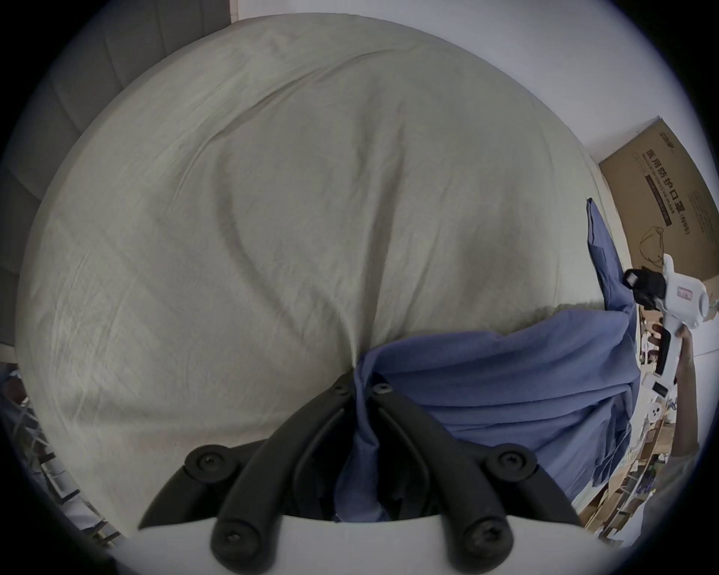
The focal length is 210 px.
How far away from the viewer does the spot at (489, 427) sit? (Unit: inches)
4.0 inches

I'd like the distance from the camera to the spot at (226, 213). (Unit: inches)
4.3 inches

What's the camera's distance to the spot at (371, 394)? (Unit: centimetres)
8.1 centimetres

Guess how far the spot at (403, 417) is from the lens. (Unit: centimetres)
6.7 centimetres

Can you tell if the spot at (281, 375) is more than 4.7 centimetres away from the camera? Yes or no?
Yes

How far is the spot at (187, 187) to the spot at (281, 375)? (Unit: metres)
0.143 metres

